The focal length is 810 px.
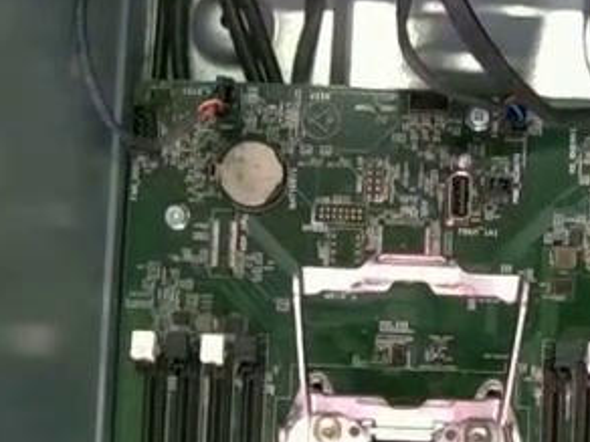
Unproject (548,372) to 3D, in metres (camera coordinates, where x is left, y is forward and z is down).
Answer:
(-0.079, 0.241, 0.047)

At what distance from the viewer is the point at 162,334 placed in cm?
25.8

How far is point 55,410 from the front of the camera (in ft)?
0.73

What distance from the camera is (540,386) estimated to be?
241mm

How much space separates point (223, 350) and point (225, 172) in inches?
2.18

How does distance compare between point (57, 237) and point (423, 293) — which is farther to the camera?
point (423, 293)

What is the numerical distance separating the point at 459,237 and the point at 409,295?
0.03 meters

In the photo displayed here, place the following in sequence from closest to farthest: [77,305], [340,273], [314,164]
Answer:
1. [340,273]
2. [77,305]
3. [314,164]

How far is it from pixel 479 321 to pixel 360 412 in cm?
4.7

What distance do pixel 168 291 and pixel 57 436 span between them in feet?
0.19

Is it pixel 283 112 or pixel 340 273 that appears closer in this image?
pixel 340 273

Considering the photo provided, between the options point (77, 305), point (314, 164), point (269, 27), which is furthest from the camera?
point (269, 27)

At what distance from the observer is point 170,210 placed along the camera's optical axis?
261 mm

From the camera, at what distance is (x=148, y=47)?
0.28 m

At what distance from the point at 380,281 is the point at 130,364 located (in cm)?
9.3

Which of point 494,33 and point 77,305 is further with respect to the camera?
point 494,33

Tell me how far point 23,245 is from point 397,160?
11.3 centimetres

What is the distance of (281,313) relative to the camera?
10.04 inches

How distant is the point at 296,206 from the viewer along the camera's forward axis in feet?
0.84

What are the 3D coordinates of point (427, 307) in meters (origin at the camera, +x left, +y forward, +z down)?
(-0.042, 0.249, 0.027)

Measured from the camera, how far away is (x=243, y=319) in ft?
0.84

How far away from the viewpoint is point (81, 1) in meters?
0.23

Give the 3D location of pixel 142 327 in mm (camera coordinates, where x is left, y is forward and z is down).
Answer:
(47, 260, 34)
